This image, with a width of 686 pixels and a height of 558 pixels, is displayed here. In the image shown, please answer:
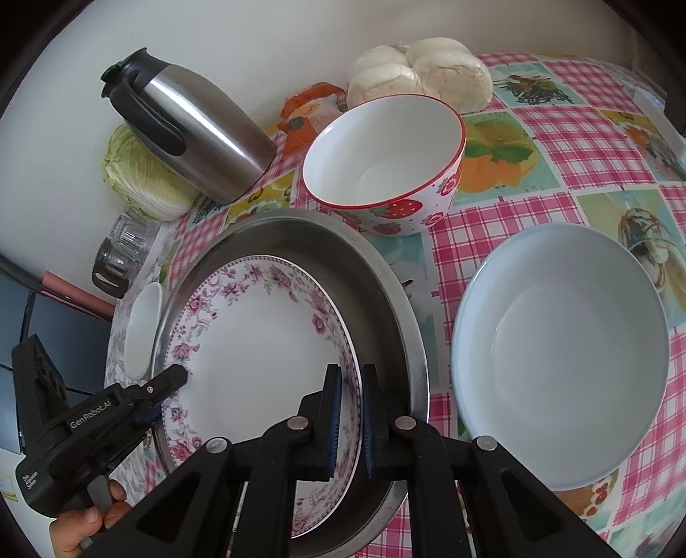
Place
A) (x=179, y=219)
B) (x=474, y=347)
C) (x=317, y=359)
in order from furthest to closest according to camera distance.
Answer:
(x=179, y=219), (x=317, y=359), (x=474, y=347)

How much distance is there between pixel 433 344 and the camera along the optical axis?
0.153 meters

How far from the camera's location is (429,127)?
0.491 feet

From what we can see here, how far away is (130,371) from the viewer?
0.717ft

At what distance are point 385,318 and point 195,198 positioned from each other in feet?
1.443

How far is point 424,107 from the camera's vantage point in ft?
0.469

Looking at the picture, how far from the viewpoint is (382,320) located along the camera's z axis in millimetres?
120

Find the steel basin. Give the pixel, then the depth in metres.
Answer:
[386,292], 0.114 metres

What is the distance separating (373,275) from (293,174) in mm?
218

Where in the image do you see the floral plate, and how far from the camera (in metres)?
(257, 343), 0.175 metres

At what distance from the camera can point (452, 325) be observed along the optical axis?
0.499 ft

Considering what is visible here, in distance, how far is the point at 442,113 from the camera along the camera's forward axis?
13.4 centimetres

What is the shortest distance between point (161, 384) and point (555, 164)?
0.354 metres

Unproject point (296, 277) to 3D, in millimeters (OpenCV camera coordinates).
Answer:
(-28, -14, 146)

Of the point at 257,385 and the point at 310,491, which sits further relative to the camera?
the point at 257,385

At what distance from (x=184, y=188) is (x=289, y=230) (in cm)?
33.4

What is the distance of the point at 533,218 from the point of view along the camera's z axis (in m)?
0.145

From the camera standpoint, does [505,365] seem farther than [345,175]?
No

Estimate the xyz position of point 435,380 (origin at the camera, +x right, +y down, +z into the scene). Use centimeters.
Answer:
(5.2, 4.6, 14.6)
